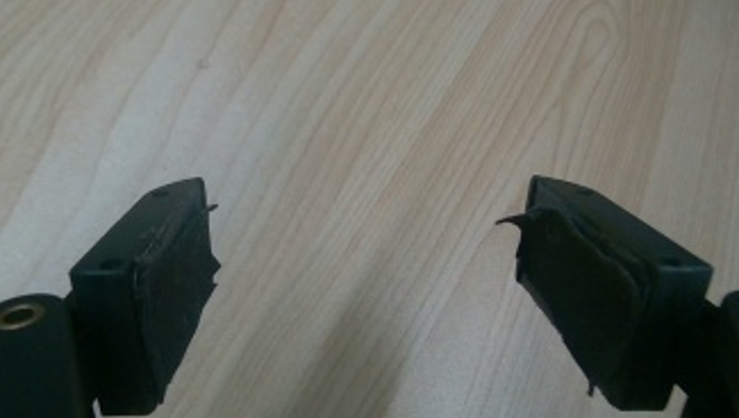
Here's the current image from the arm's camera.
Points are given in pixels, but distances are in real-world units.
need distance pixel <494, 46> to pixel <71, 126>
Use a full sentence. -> Measured in 3D, the distance from pixel <494, 46> to pixel <71, 126> is 15.2cm.
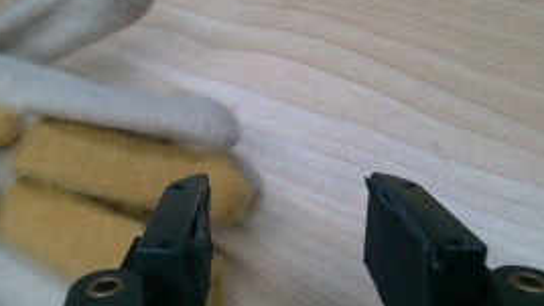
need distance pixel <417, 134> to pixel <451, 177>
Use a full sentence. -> Measured in 3D, the distance from pixel <417, 134> to pixel <451, 177> is 1.9cm.
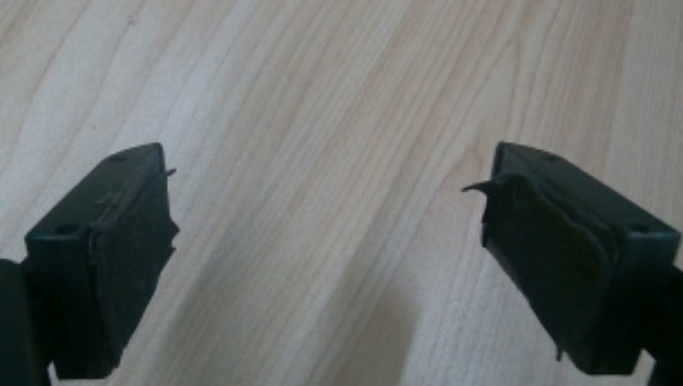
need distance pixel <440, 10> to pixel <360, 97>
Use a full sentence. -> Measured in 3D, the distance from pixel <440, 10> to pixel <360, 97> is 5.2cm.
